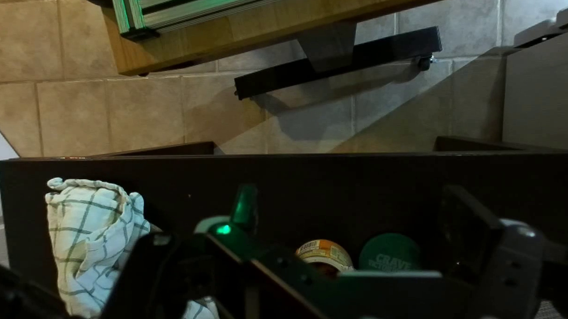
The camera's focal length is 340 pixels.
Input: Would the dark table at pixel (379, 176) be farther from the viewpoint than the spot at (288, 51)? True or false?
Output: False
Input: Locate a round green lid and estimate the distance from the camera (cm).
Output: (390, 253), 44.0 cm
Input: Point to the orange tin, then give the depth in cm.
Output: (325, 251), 41.6 cm
